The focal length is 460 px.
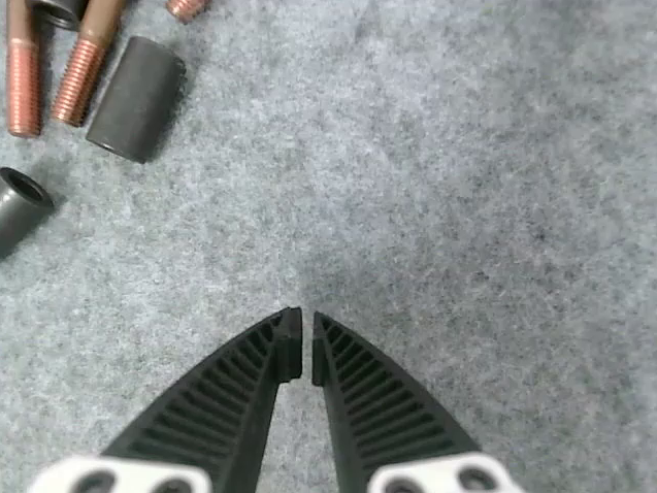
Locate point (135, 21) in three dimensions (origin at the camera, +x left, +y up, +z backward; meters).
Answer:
(0.064, 0.075, -0.157)

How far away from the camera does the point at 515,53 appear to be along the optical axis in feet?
0.455

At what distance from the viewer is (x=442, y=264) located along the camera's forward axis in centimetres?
13.6

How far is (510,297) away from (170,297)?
4.02 inches

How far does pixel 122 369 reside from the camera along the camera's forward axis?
0.479 ft

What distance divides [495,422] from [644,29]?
0.401 ft

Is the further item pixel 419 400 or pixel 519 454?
pixel 519 454

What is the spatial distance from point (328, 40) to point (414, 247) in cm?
7.0

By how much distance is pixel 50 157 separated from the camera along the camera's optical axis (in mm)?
156

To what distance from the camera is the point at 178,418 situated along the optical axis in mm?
88

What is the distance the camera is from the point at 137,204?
0.494 feet

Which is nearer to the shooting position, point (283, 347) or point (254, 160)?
point (283, 347)

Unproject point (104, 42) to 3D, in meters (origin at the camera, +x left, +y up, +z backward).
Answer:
(0.072, 0.066, -0.153)

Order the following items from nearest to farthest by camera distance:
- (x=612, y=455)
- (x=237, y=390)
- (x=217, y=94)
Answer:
(x=237, y=390) < (x=612, y=455) < (x=217, y=94)

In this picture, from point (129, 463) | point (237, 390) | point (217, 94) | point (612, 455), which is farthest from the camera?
point (217, 94)

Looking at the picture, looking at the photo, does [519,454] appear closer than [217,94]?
Yes

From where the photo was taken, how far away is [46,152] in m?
0.157

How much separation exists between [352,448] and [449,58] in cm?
11.4

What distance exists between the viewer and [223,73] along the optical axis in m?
0.151

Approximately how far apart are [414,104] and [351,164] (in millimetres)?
26

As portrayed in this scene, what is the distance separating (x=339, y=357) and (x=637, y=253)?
3.52 inches

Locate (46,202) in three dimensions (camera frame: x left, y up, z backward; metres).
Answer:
(0.090, 0.014, -0.151)

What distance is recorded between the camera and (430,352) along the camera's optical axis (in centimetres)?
13.4
